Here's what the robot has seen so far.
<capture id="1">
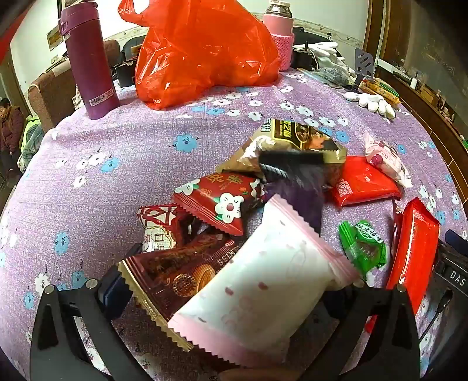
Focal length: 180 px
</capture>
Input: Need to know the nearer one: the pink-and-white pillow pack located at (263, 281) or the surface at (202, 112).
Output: the pink-and-white pillow pack located at (263, 281)
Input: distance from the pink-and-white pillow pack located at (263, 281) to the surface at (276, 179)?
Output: 7.4 cm
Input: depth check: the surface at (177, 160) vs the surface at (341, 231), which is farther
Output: the surface at (177, 160)
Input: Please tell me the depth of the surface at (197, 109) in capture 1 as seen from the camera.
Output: 22.2 cm
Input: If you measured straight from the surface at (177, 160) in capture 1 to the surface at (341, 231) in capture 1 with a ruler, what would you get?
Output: 15.2 cm
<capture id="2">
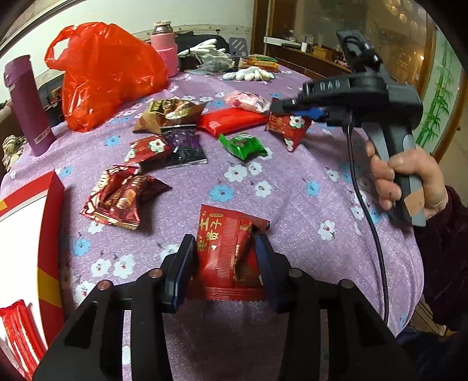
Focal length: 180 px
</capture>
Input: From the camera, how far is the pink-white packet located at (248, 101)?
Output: 24.7 cm
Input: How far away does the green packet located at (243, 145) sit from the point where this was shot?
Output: 19.4 cm
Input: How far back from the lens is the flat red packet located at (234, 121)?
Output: 23.6 cm
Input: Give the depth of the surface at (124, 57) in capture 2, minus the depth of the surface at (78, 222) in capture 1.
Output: 12.7 cm
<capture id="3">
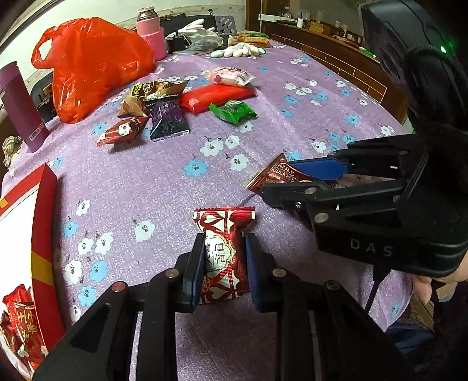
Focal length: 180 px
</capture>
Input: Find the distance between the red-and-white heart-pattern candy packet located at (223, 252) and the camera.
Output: 10.4 cm
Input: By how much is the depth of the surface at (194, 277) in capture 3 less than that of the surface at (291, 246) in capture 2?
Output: 6.1 cm
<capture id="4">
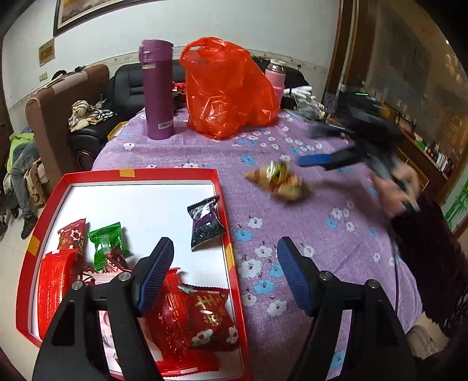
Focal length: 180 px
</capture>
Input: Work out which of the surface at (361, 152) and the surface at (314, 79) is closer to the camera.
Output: the surface at (361, 152)
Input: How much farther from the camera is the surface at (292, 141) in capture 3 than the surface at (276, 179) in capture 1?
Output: 6.6 cm
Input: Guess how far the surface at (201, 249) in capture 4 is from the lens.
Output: 19.5 cm
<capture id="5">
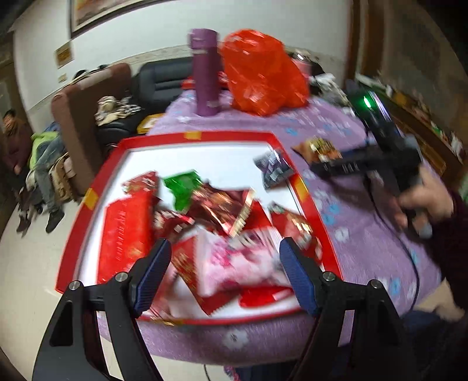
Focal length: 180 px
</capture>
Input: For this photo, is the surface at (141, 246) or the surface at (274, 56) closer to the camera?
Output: the surface at (141, 246)
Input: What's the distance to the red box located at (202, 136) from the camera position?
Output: 28.7 cm
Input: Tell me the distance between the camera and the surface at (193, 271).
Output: 13.0 cm
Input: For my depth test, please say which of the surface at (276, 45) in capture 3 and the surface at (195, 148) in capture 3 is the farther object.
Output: the surface at (276, 45) in capture 3
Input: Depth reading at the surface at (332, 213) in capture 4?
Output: 26.4 cm
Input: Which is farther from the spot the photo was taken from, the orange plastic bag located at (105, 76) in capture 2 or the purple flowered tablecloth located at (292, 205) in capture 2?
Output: the orange plastic bag
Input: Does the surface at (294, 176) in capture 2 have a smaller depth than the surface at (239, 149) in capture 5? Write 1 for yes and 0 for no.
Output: 1
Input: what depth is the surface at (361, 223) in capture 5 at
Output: 19.1 cm
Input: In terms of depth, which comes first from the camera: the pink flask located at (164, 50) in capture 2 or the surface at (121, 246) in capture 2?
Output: the surface at (121, 246) in capture 2
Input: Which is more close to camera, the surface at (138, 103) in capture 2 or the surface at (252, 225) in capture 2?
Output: the surface at (252, 225) in capture 2
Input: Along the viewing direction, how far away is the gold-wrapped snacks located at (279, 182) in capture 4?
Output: 25.0 cm
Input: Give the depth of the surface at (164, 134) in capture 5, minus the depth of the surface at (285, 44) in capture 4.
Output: -102.0 cm
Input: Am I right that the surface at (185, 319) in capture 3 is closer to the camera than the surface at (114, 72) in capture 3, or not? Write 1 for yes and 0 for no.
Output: 1
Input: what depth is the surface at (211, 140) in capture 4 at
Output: 38.5 cm
